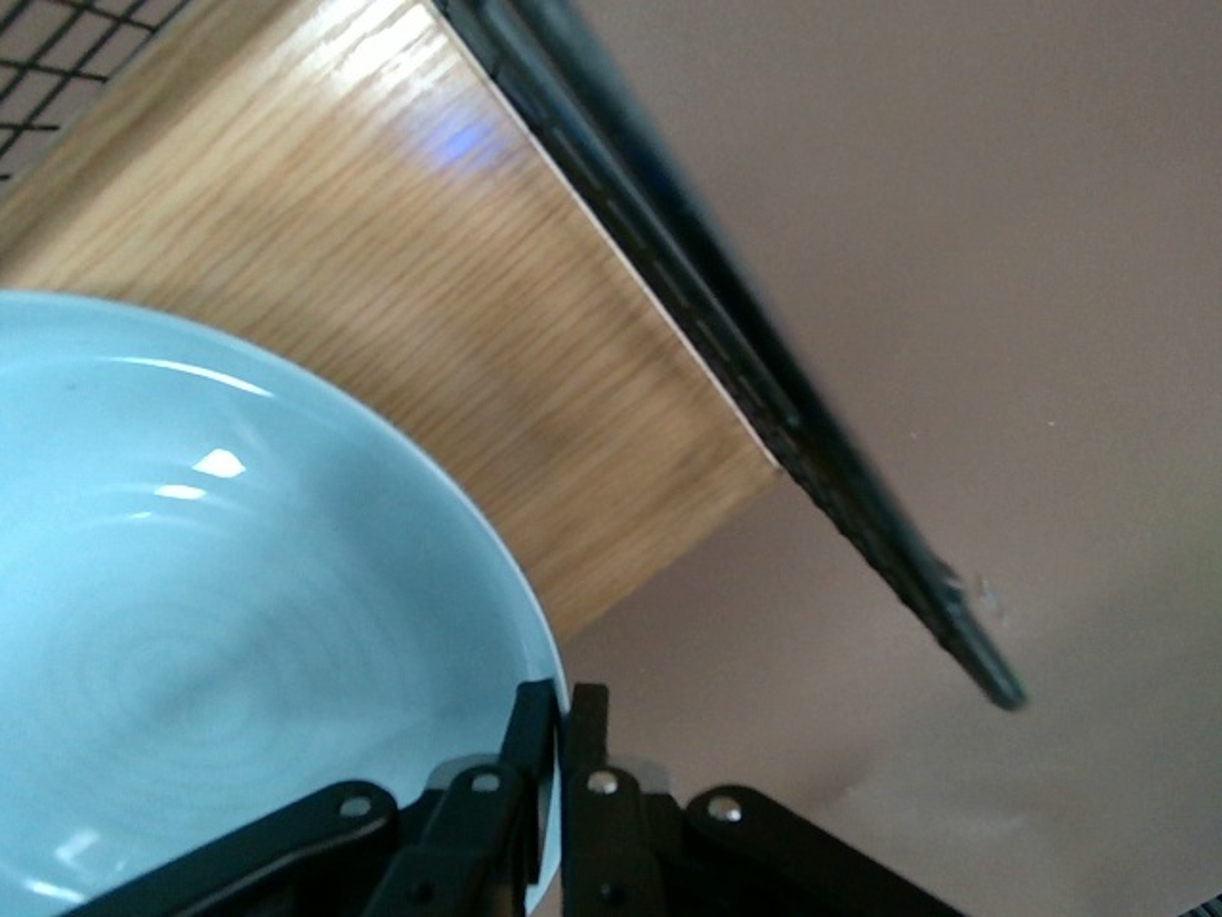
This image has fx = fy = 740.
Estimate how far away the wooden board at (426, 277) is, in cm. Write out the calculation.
Actual span ≈ 15.9 cm
Edges: (115, 82), (763, 488)
Span in the image = √((763 - 115)² + (488 - 82)²) = 765 px
Depth = focal length · actual span / span in the image = 740 · 15.9 / 765 = 15.4 cm
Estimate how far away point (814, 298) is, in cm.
33.8
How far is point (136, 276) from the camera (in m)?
0.147
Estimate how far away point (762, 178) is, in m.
0.312
